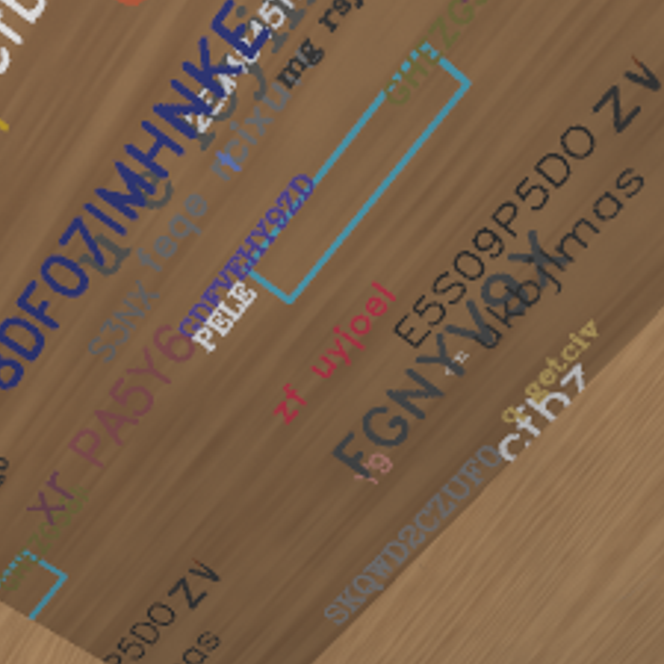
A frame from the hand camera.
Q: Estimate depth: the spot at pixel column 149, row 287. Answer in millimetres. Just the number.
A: 259
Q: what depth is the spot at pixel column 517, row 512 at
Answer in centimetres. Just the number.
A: 31.4
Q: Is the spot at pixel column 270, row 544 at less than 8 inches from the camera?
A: No
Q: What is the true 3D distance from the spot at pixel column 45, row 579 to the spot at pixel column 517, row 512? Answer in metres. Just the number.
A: 0.181
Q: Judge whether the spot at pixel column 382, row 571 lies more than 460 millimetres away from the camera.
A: No
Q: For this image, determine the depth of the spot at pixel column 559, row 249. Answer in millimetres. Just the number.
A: 284
